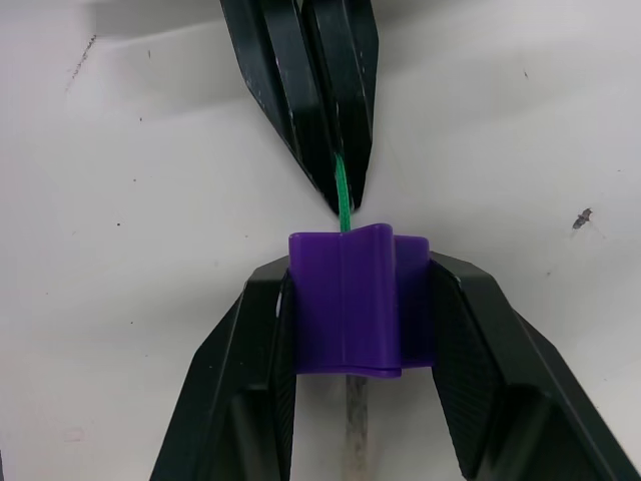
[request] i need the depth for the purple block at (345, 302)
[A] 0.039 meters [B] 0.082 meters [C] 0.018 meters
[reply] B
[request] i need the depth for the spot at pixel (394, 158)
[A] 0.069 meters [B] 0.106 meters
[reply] B
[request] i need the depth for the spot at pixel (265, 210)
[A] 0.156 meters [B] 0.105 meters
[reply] B
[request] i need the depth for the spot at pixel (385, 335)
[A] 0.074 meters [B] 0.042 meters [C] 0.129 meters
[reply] A
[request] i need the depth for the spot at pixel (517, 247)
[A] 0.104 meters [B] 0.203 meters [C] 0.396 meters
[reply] A
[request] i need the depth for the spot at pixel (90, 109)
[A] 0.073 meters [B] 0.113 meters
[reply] B
